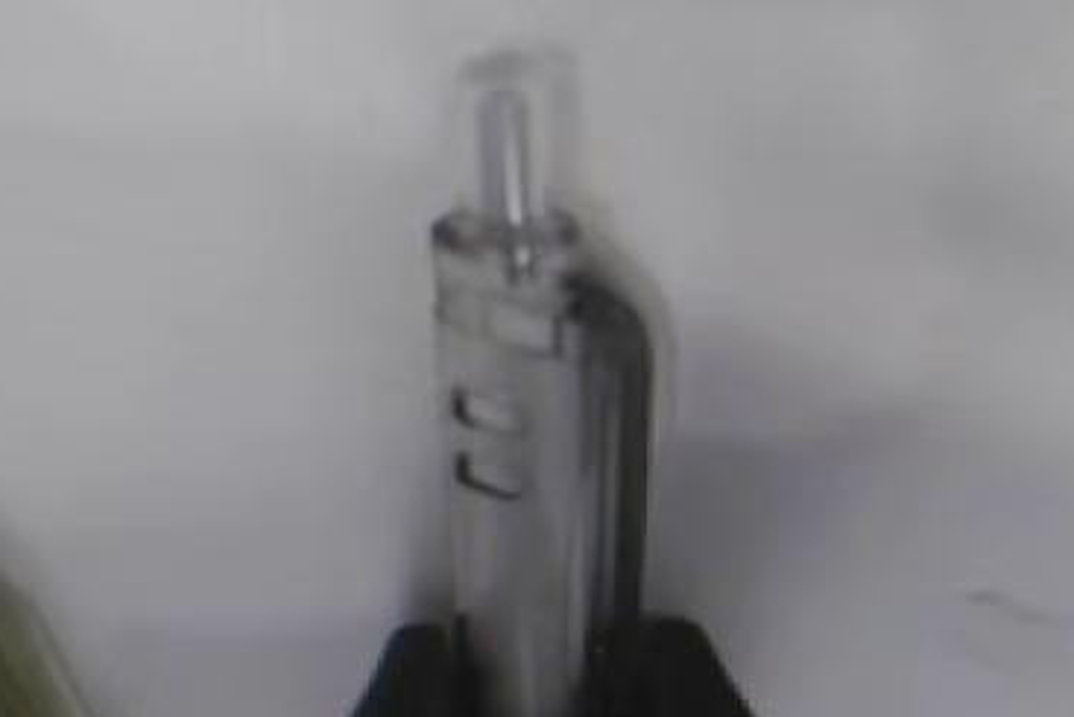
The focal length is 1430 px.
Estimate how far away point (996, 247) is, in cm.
10.8
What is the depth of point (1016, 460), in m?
0.114
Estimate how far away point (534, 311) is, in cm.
10.2
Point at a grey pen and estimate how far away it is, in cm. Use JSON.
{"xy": [539, 338], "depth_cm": 10.2}
